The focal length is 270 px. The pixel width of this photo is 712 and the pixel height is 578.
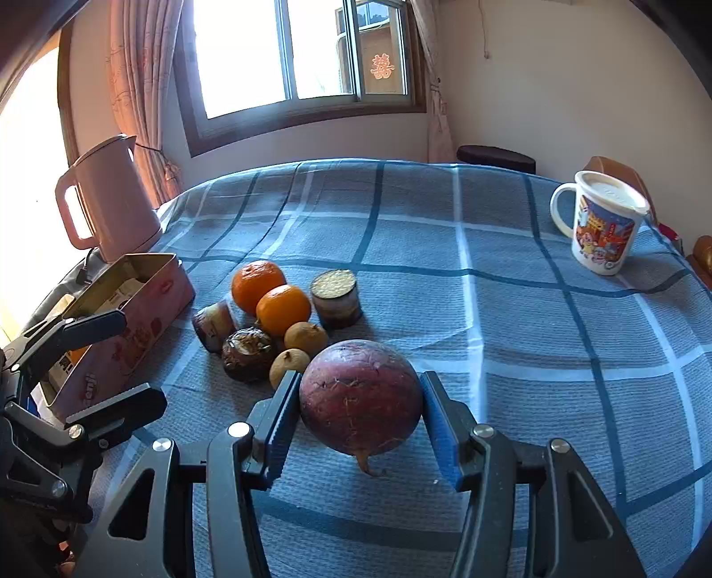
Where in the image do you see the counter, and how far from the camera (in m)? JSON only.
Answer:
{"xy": [512, 311], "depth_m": 0.193}

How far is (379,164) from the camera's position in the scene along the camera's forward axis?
34.9cm

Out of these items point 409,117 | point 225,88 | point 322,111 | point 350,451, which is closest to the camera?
point 350,451

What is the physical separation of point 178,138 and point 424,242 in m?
1.170

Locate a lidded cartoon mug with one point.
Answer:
[601,222]

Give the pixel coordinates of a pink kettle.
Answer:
[107, 196]

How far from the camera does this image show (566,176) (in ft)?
5.027

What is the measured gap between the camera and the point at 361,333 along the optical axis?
19.4cm

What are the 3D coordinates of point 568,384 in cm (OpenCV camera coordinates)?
(14.1, 5.3, 13.9)

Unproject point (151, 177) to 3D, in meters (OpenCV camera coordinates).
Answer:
(-0.795, -0.495, 0.736)

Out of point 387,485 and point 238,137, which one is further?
point 238,137

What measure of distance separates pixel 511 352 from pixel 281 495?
0.166 metres

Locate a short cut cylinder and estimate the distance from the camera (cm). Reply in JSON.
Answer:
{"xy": [336, 298], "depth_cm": 18.4}

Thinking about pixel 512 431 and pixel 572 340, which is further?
pixel 572 340

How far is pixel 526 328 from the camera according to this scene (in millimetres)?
179

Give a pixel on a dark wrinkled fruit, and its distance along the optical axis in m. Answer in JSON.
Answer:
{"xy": [249, 354], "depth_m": 0.161}

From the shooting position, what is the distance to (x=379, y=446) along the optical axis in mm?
91

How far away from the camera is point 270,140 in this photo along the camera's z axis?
1131mm

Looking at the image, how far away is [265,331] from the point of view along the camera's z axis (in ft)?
0.595

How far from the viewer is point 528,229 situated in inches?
11.26

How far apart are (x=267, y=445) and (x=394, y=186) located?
0.341m

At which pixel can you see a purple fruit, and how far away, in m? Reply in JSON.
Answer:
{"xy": [361, 398], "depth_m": 0.091}

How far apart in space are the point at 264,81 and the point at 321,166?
1237 millimetres
